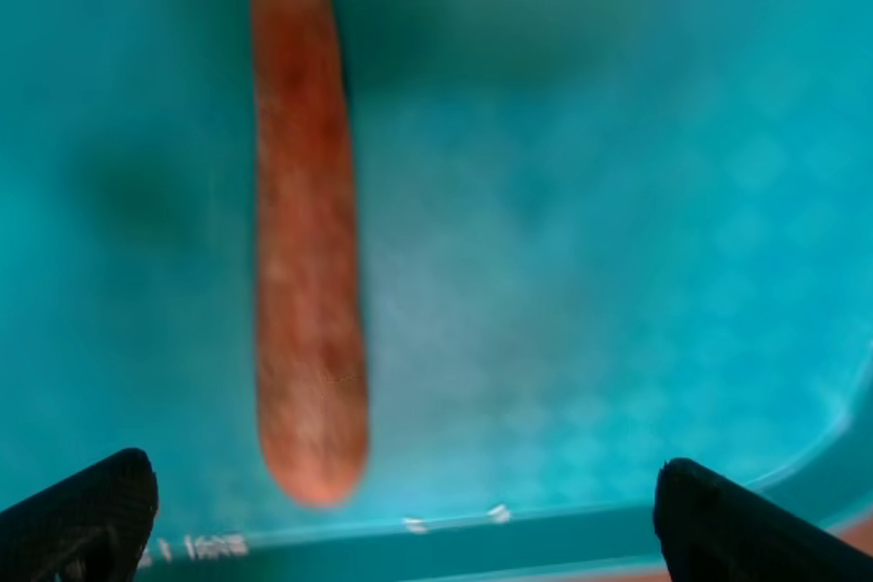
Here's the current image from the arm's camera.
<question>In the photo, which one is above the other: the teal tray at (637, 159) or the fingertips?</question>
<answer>In the photo, the teal tray at (637, 159) is above the fingertips.</answer>
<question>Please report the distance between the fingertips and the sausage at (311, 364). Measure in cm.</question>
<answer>Estimated at 3.2 cm.</answer>
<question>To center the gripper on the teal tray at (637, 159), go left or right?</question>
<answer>For the teal tray at (637, 159), it's right.</answer>
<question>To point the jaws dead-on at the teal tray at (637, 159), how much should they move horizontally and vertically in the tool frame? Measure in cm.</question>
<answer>The gripper should go 5.2 cm right and 4.7 cm up.</answer>
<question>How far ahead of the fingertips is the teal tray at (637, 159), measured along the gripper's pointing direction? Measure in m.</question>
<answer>0.048 m forward.</answer>
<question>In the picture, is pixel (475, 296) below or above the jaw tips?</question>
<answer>Pixel (475, 296) appears above the jaw tips in the picture.</answer>
